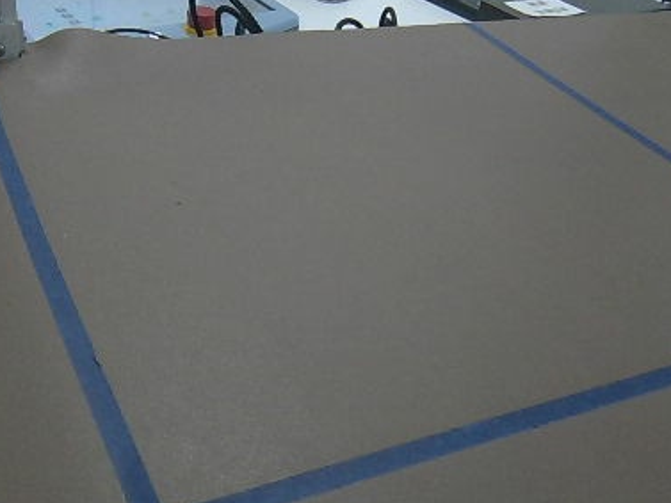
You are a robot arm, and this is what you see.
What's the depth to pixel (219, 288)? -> 0.362 m
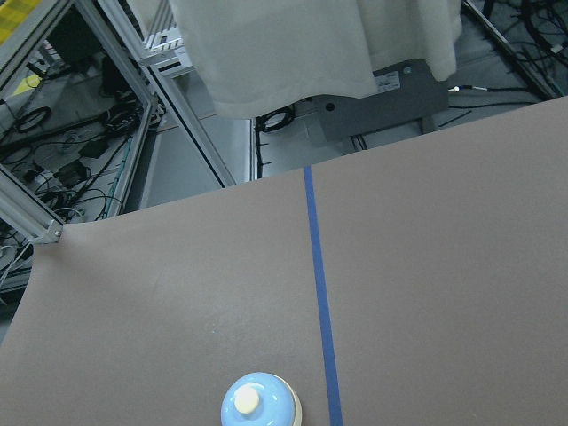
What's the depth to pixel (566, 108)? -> 0.469 m
